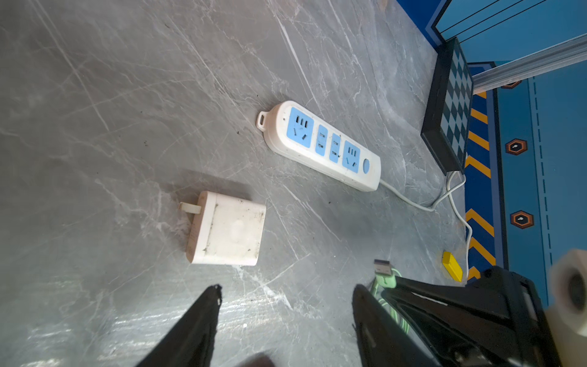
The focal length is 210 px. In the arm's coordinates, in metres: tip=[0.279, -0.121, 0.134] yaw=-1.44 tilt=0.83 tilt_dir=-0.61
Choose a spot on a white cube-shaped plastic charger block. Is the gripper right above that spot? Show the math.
White cube-shaped plastic charger block: at (227, 226)
Going straight down, the gripper lands at: (222, 256)
Error right in the image ≈ 0.003 m
Error up in the image ≈ 0.023 m
Image right, in the arm's axes = (cos(yaw), sin(yaw)) = (cos(-1.44), sin(-1.44)) = (0.130, -0.991)
Image up, in the arm's axes = (-sin(yaw), cos(yaw)) = (0.991, 0.130)
Move = error right · image right + error up · image up = 0.003 · (0.130, -0.991) + 0.023 · (0.991, 0.130) = (0.023, 0.000) m
New position = tip + move = (0.279, -0.121) + (0.023, 0.000) = (0.302, -0.121) m
Length of the move = √(0.023² + 0.000²) = 0.023 m
Lined up (within 0.02 m)? 0.023 ≥ 0.02, so no
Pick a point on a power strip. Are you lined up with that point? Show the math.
Power strip: at (298, 135)
Going straight down, the gripper lands at: (222, 256)
Error right in the image ≈ 0.079 m
Error up in the image ≈ 0.109 m
Image right, in the arm's axes = (cos(yaw), sin(yaw)) = (cos(-1.44), sin(-1.44)) = (0.130, -0.991)
Image up, in the arm's axes = (-sin(yaw), cos(yaw)) = (0.991, 0.130)
Move = error right · image right + error up · image up = 0.079 · (0.130, -0.991) + 0.109 · (0.991, 0.130) = (0.118, -0.064) m
New position = tip + move = (0.279, -0.121) + (0.118, -0.064) = (0.397, -0.185) m
Length of the move = √(0.118² + (-0.064)²) = 0.134 m
Lined up (within 0.02 m)? 0.134 ≥ 0.02, so no
